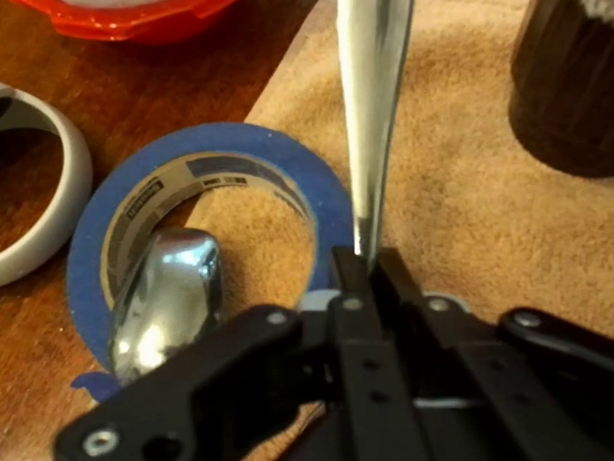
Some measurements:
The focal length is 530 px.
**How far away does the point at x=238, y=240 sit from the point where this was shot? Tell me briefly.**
About 21.9 centimetres from the camera.

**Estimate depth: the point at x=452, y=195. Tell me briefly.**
22.0 centimetres from the camera.

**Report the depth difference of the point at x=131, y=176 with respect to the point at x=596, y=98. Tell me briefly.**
That's about 3.2 centimetres.

